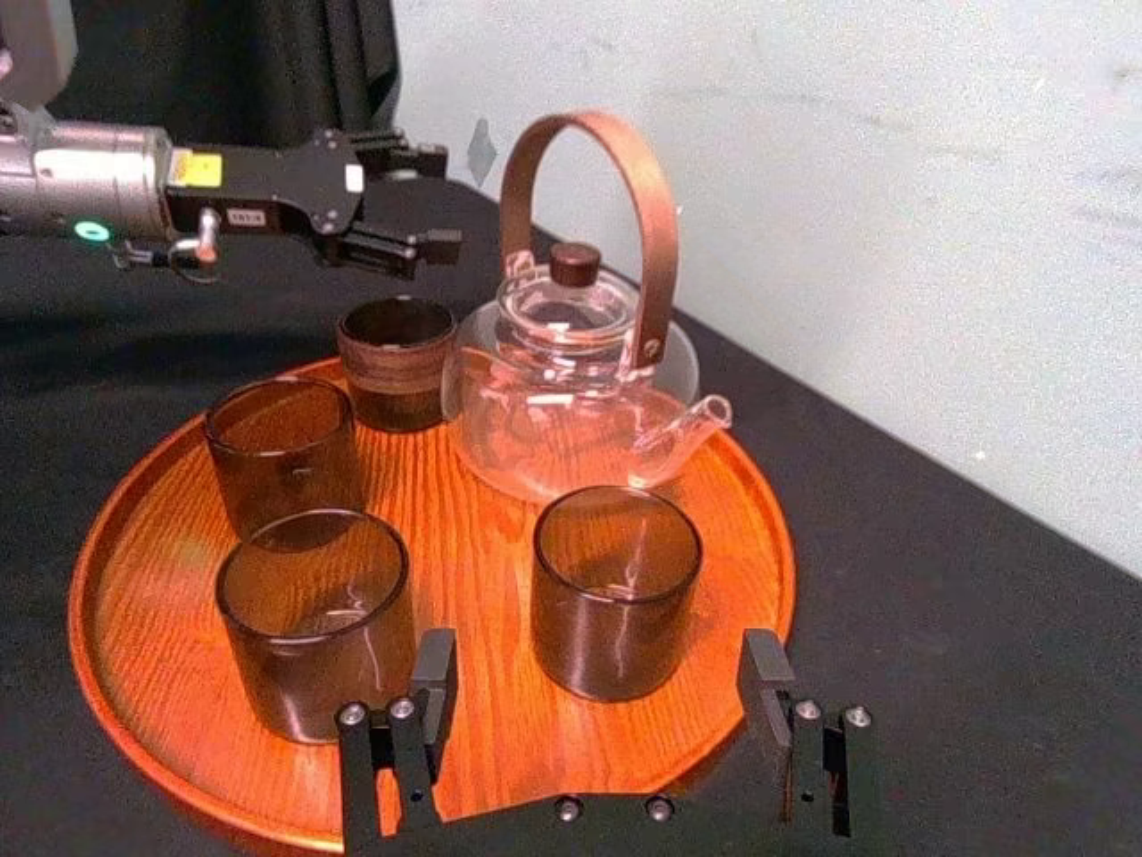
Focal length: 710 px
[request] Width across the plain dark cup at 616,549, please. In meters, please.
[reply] 0.060
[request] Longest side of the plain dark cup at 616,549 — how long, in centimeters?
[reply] 8.5
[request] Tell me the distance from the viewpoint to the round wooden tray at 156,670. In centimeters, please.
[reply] 27.6
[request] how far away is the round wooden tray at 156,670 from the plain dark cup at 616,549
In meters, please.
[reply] 0.193
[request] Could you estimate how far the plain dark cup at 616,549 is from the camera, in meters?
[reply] 0.314
